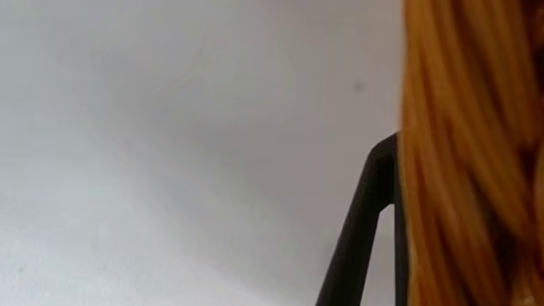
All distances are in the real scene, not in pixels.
The Euclidean distance from pixel (74, 9) to pixel (1, 13) measures 0.5 inches.
In terms of distance to the camera, between pixel (66, 206) and pixel (239, 11) the larger belongs to pixel (66, 206).
The range from the camera to pixel (1, 13) is 5.4 inches.
